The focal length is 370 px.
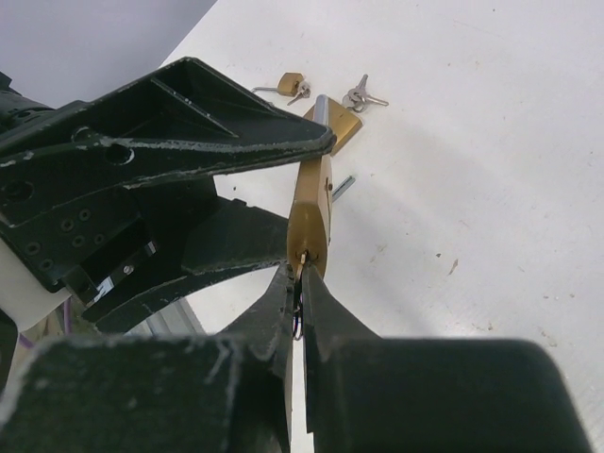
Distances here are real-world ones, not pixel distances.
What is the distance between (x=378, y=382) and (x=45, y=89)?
2.673 feet

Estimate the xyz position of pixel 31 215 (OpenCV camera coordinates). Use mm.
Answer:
(-94, -5, 126)

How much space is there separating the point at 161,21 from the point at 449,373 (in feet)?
2.708

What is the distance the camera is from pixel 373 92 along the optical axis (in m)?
0.423

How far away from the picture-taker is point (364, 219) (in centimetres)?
37.2

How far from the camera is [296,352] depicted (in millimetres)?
85

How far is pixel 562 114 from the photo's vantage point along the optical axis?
1.053 ft

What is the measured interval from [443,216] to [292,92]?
253 millimetres

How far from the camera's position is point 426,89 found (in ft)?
1.288

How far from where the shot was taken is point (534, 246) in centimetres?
29.5

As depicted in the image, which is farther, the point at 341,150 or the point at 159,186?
the point at 341,150

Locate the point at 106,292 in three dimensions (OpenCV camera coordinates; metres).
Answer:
(-0.102, 0.033, 0.188)

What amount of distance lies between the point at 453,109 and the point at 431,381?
39.0 cm

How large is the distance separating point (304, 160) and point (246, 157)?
23 mm

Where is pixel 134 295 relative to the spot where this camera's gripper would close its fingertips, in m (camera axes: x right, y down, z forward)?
(-0.080, 0.014, 0.026)

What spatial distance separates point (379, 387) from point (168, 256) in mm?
176

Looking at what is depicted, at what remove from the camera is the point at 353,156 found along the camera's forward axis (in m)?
0.405

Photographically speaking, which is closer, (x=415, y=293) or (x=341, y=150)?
(x=415, y=293)

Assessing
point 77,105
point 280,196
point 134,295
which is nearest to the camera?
point 77,105

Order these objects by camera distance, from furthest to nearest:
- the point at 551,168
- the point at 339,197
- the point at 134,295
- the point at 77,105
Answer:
the point at 339,197 > the point at 551,168 > the point at 134,295 > the point at 77,105

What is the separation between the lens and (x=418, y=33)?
1.387 ft

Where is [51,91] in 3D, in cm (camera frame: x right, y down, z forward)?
(-45.4, -24.9, 65.5)

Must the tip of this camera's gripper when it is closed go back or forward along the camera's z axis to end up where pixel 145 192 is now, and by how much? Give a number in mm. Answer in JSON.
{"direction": "forward", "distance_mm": 31}

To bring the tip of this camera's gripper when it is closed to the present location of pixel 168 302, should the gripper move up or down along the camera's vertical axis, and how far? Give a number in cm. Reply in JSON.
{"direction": "down", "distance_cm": 2.0}

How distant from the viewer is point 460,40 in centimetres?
39.5

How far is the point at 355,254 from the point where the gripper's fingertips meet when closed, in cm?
22.1

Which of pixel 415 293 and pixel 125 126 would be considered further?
pixel 415 293
